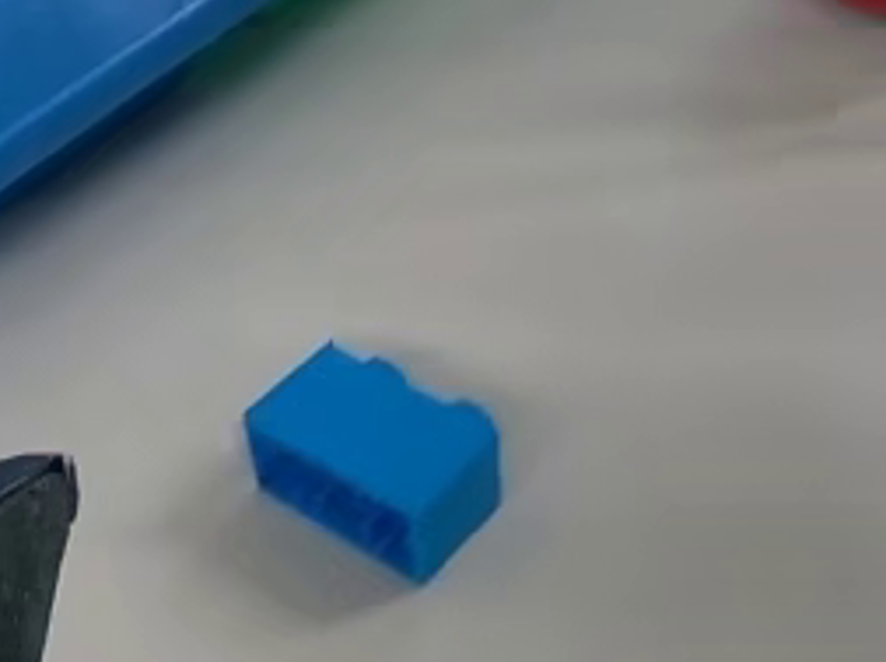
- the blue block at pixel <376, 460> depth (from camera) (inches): 7
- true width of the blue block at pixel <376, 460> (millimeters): 24
